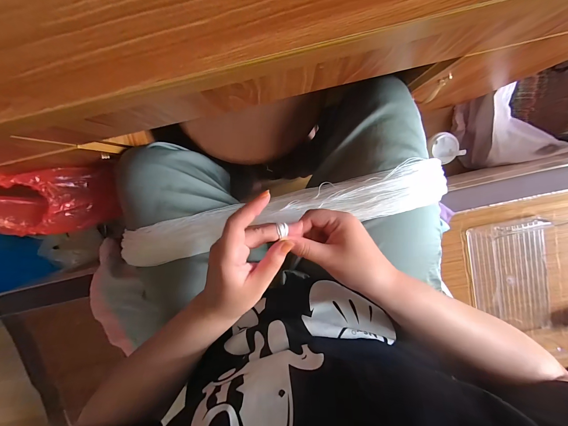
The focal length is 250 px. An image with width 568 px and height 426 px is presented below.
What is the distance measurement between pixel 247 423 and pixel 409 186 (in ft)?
1.011

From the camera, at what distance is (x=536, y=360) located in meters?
0.263

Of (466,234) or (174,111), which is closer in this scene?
(174,111)

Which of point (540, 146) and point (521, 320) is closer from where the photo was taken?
point (521, 320)

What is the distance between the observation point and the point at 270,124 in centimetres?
45.8

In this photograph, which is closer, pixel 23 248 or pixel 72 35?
pixel 72 35

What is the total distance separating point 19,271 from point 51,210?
0.911 m

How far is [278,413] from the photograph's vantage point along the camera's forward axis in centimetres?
20.0

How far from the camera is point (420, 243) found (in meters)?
0.354

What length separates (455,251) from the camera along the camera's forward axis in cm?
51.3

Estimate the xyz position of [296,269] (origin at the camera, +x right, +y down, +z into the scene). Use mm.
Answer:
(21, 92, 399)

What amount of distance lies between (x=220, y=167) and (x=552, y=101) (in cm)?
94.6

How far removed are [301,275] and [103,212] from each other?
0.431 m

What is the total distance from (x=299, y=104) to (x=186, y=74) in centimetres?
33.1

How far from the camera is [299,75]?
0.836 ft

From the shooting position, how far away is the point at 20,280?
97.3 centimetres

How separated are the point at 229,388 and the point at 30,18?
297 mm

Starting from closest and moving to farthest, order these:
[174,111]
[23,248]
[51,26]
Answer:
[51,26] < [174,111] < [23,248]

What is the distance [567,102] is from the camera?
700 mm

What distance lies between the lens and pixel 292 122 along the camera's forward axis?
0.457m

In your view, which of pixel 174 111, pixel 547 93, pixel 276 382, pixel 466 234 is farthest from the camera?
pixel 547 93

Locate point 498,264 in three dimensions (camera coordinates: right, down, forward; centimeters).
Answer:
(44.1, 10.6, 50.5)

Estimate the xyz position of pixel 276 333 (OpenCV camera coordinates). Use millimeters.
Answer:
(-8, 133, 271)
